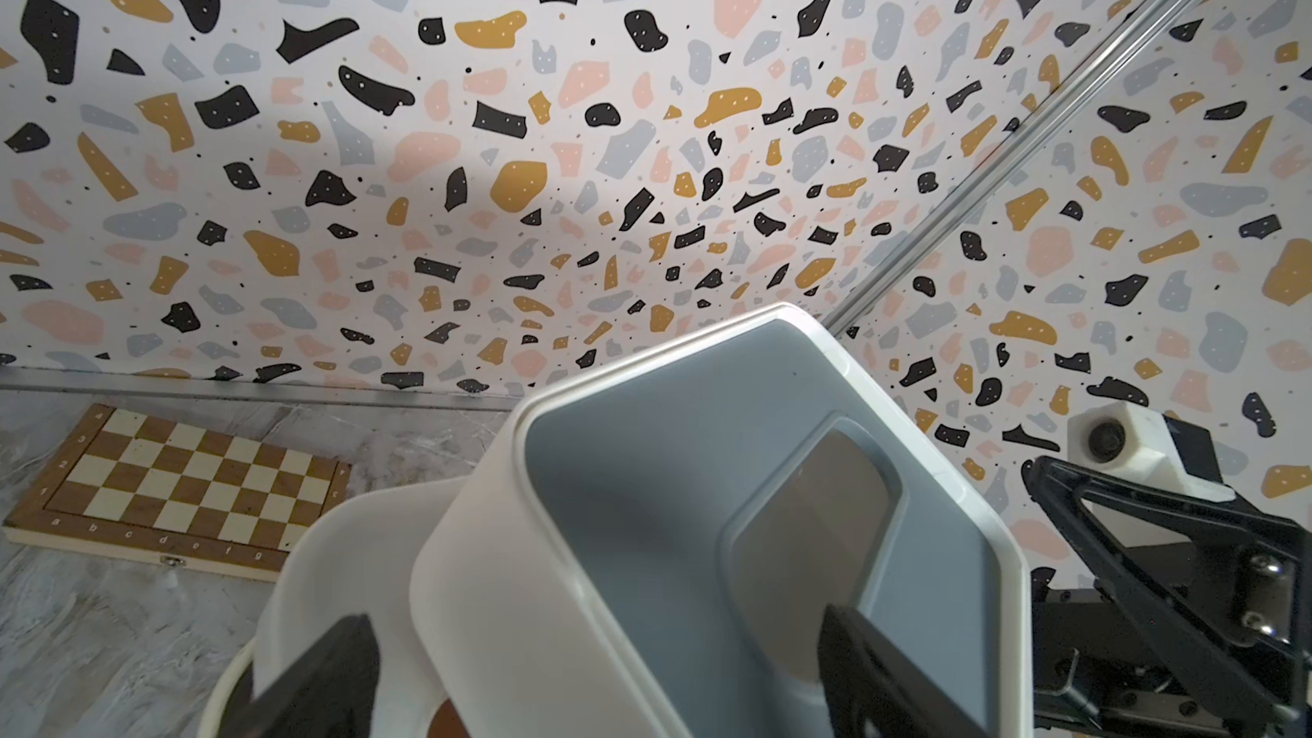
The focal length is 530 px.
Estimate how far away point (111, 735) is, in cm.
40.6
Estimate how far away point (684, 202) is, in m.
0.646
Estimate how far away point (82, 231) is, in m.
0.458
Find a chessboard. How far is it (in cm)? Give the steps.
Pixel: (160, 491)
Endpoints: (164, 564), (191, 425)
Size in the image = sqrt((191 - 164)^2 + (564 - 425)^2) = 142 px
True size: about 12.7 cm
Distance from the camera = focal length * true size / size in the image = 530 * 12.7 / 142 = 47.4 cm
